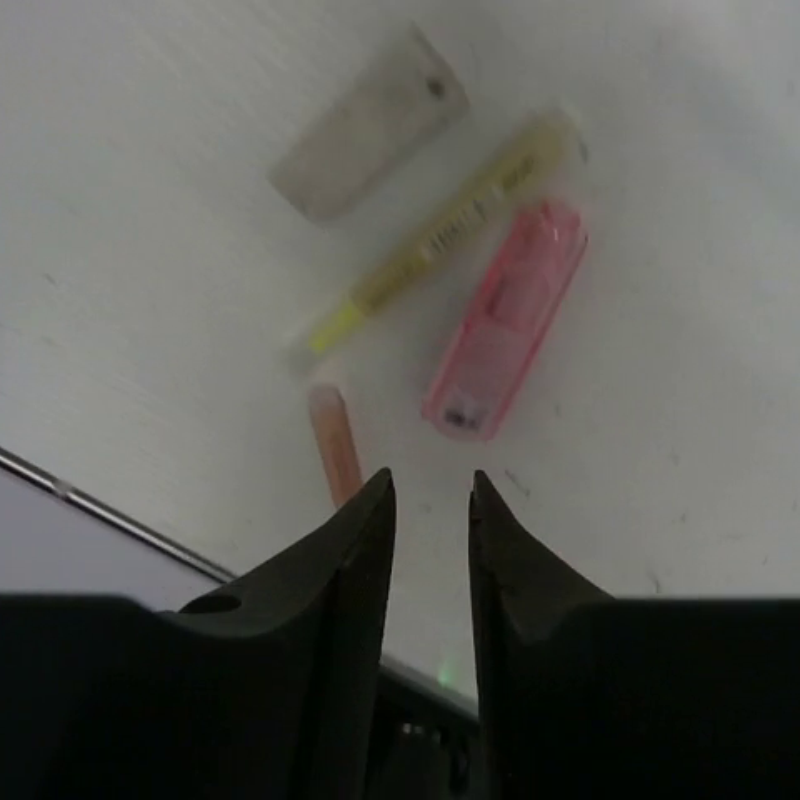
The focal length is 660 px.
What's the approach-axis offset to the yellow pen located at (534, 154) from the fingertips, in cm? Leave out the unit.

7.8

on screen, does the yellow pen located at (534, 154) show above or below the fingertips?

Above

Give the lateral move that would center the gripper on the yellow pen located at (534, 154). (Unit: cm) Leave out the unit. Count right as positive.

2.5

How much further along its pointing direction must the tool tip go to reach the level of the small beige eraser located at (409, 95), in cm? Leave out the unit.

8.1

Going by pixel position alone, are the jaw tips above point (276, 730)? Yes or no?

Yes

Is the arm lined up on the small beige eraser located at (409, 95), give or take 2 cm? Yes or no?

No

